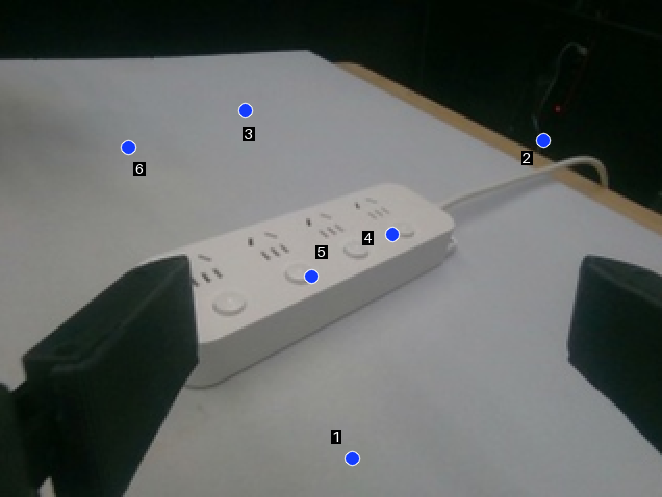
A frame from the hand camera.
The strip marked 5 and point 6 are 23.8 cm apart.
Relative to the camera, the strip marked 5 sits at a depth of 23.7 cm.
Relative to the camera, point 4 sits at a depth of 28.4 cm.
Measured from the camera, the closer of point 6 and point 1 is point 1.
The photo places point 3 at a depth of 49.1 cm.
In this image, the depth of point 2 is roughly 211.6 cm.
